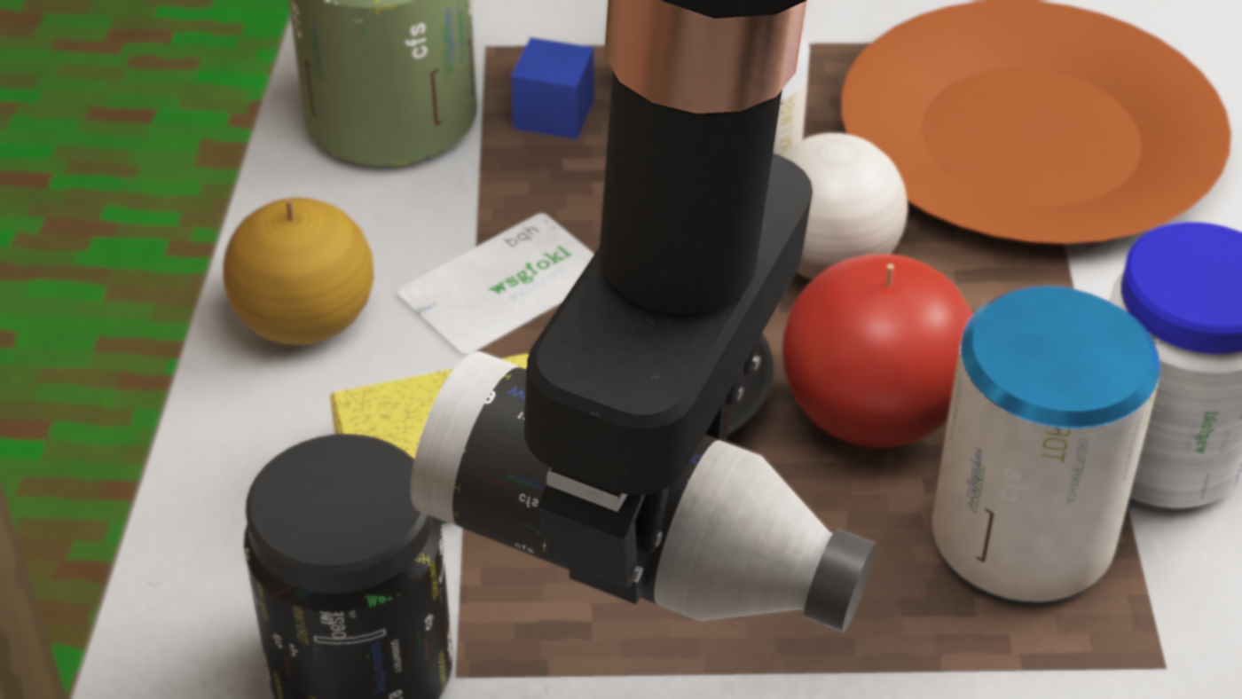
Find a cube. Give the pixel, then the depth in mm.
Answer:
(553, 88), 1035 mm

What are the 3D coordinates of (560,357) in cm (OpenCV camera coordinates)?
(-1.6, 0.2, 58.0)

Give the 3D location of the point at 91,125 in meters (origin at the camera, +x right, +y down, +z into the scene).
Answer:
(-0.599, -0.254, 2.420)

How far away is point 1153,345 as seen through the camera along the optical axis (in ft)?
2.625

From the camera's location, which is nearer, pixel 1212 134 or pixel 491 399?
pixel 491 399

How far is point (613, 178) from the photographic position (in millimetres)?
572

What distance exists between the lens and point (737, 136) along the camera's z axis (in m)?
0.547

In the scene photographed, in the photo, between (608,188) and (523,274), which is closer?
(608,188)

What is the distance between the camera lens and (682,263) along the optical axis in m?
0.577

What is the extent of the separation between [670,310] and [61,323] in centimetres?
170.8

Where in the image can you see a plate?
(1039,120)

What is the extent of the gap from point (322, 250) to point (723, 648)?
0.245m

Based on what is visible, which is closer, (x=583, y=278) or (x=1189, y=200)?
(x=583, y=278)

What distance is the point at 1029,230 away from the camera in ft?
3.228

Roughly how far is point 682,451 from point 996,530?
27.2cm

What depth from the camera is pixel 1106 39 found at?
108.9 centimetres

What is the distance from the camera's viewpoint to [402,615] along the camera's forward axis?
75.6 centimetres

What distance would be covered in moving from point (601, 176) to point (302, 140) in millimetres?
150

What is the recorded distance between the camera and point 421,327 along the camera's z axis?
960mm
